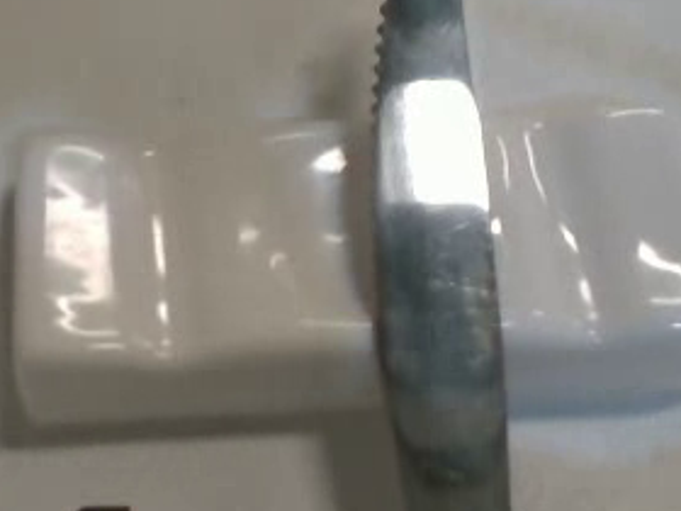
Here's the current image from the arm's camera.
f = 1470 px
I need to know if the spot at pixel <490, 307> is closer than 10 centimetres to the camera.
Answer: No
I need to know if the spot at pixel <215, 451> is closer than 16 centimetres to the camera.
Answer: No
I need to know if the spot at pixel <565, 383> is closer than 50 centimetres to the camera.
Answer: Yes
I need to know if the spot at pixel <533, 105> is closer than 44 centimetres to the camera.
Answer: Yes
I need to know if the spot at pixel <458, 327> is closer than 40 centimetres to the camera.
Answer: Yes
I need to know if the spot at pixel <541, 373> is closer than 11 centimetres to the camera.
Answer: No
